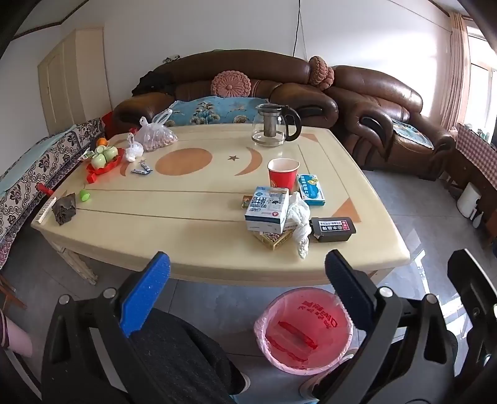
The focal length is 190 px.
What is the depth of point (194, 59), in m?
1.50
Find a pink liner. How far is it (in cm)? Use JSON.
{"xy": [303, 329], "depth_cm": 57.5}
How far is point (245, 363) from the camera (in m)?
0.50
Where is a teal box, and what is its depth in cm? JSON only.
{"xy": [311, 189], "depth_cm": 47.3}
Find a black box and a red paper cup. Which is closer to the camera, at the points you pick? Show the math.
Black box: pixel (333, 228), depth ≈ 36.7 cm
Red paper cup: pixel (283, 174), depth ≈ 42.6 cm
Comparison: 36.7 < 42.6
Closer: black box
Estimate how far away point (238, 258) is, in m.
0.35
